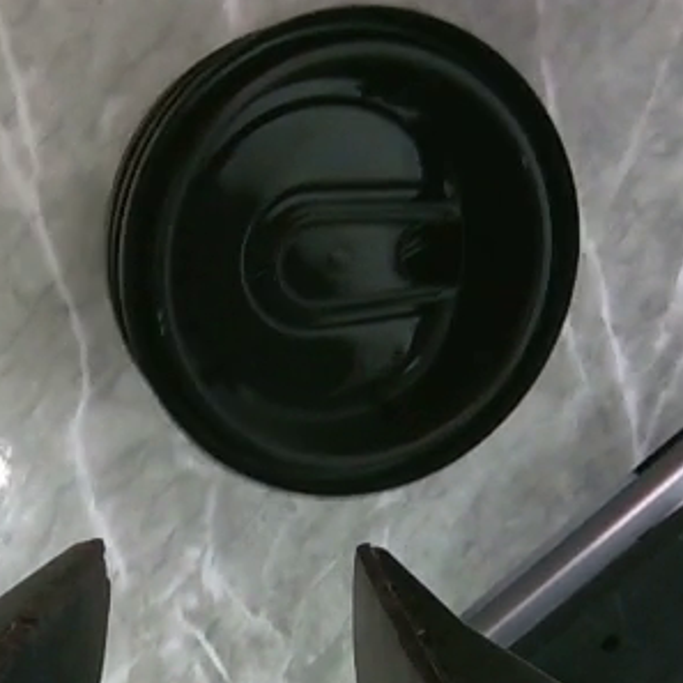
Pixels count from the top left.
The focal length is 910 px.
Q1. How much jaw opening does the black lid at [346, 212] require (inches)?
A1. 3.6 inches.

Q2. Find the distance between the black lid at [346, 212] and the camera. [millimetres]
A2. 178 millimetres.

